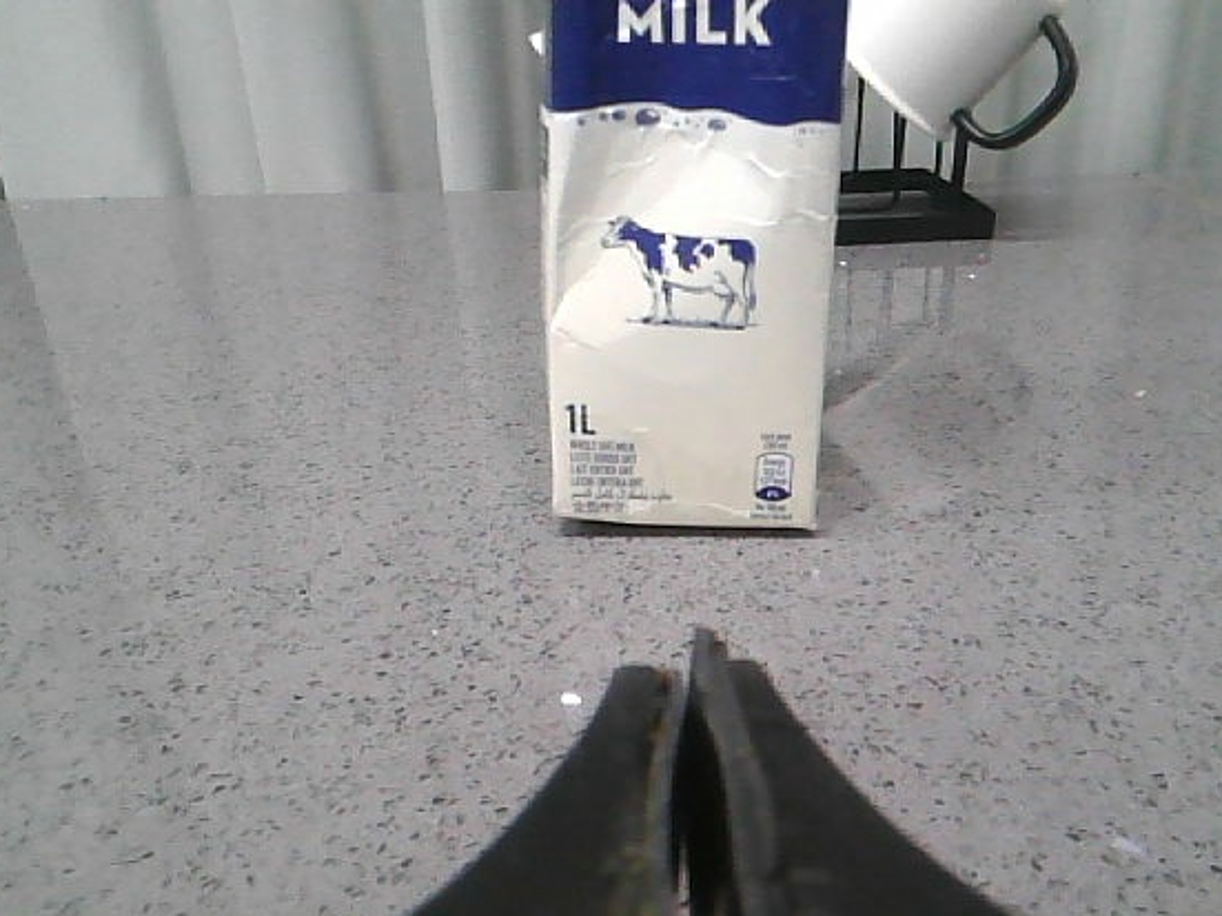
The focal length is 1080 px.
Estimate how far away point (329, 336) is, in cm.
47.1
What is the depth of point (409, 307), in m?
0.506
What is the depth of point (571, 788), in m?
0.089
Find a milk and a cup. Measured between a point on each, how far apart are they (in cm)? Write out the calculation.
Milk: pixel (690, 112), depth ≈ 25.6 cm
Cup: pixel (932, 56), depth ≈ 52.2 cm
Difference in the image plane ≈ 16.5 cm
Depth difference = 52.2 - 25.6 = 26.6 cm
Straight-line distance = √(difference in the image plane² + depth difference²) = √(16.5² + 26.6²) = 31.3 cm
